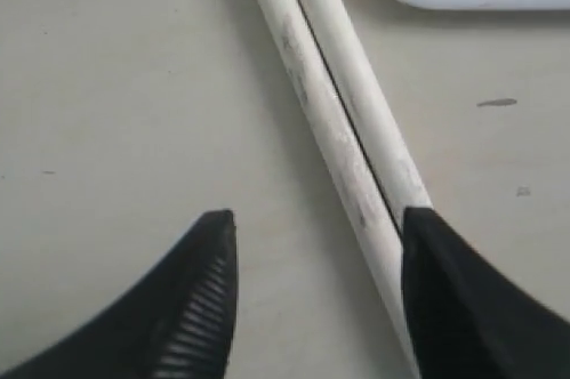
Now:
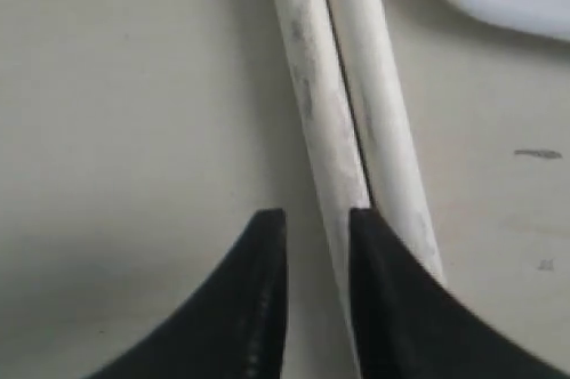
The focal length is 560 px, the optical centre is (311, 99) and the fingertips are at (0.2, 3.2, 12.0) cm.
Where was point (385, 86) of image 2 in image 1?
[358, 70]
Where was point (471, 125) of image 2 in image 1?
[436, 88]
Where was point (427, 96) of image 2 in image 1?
[395, 72]
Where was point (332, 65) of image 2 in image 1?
[317, 62]
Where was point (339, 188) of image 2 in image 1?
[338, 151]
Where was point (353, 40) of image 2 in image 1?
[328, 40]
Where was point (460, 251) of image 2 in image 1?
[448, 189]
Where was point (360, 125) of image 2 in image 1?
[346, 101]
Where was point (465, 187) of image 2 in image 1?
[440, 137]
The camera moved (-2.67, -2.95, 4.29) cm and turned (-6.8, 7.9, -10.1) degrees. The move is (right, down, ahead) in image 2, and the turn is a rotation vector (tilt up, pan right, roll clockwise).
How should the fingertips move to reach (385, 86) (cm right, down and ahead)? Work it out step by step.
Match in image 1: (358, 70)
Lens distortion: small
With the camera's turn undone = (358, 70) rotated by (6.8, -7.9, 10.1) degrees = (291, 5)
Disparity in x = 291 - 385 = -94 px
Pixels from centre = 291 - 311 = -20 px
Depth = (focal length * move right - pixels from centre * move ahead) / disparity = (560 * (-2.67) - (-20) * 4.29) / (-94) = (-1495.2 - (-85.8)) / (-94) = -1409.4 / (-94) = 15.0 cm
Right of the camera = (x - centre x) * depth / focal length = (385 - 311) * 15.0 / 560 = 2.0 cm
Down from the camera = (y - centre y) * depth / focal length = (86 - 99) * 15.0 / 560 = -0.3 cm
From the fingertips = (right, down, depth) - fingertips = (2.0, -0.3, 15.0) - (0.2, 3.2, 12.0) = (1.8, -3.5, 3.0) cm
Between the fingers? no
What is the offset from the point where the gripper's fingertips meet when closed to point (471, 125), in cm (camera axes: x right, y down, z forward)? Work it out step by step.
Match in image 1: (436, 88)
Lens distortion: small
With the camera's turn undone = (436, 88) rotated by (6.8, -7.9, 10.1) degrees = (364, 37)
Disparity in x = 364 - 471 = -107 px
Pixels from centre = 364 - 311 = 53 px
Depth = (focal length * move right - pixels from centre * move ahead) / disparity = (560 * (-2.67) - 53 * 4.29) / (-107) = (-1495.2 - 227.37) / (-107) = -1722.57 / (-107) = 16.1 cm
Right of the camera = (x - centre x) * depth / focal length = (471 - 311) * 16.1 / 560 = 4.6 cm
Down from the camera = (y - centre y) * depth / focal length = (125 - 99) * 16.1 / 560 = 0.7 cm
From the fingertips = (right, down, depth) - fingertips = (4.6, 0.7, 16.1) - (0.2, 3.2, 12.0) = (4.4, -2.5, 4.1) cm
Between the fingers? no
